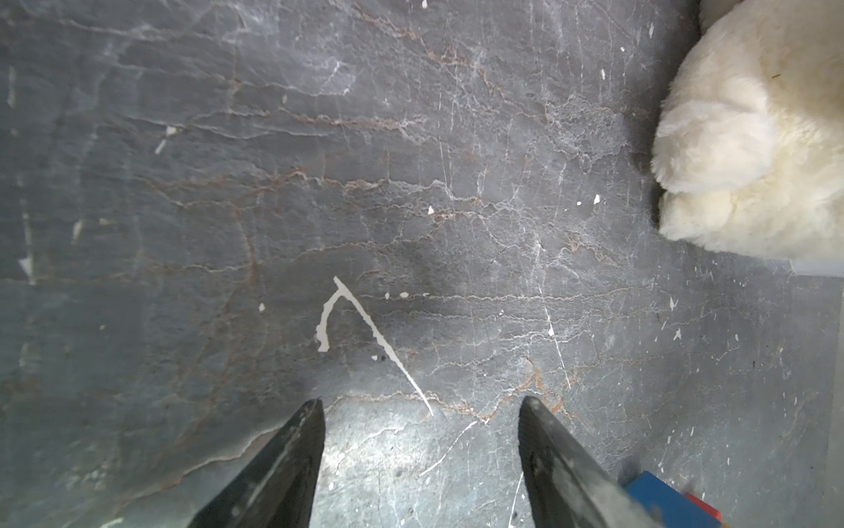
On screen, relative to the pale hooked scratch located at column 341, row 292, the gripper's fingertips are lower.
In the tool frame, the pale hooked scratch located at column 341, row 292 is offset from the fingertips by 30 millimetres left, 26 millimetres up and 29 millimetres forward.
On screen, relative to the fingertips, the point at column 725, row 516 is lower.
